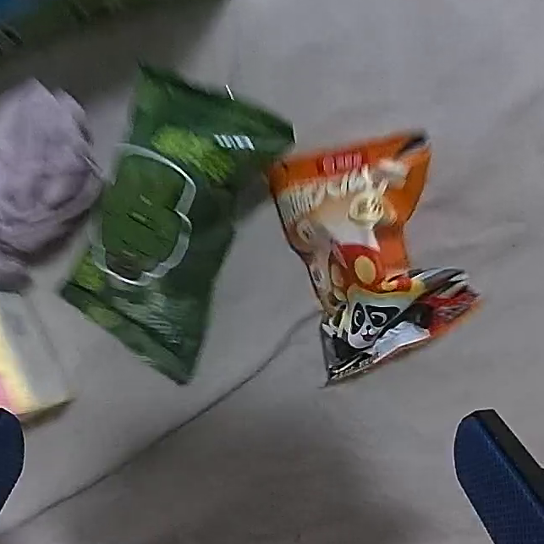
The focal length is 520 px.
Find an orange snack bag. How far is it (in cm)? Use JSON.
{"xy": [347, 203], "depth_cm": 17.4}
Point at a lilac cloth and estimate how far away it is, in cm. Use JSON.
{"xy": [31, 184], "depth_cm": 18.6}
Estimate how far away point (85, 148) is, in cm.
18.5
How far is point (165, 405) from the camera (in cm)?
18.3
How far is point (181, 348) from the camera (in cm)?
18.2
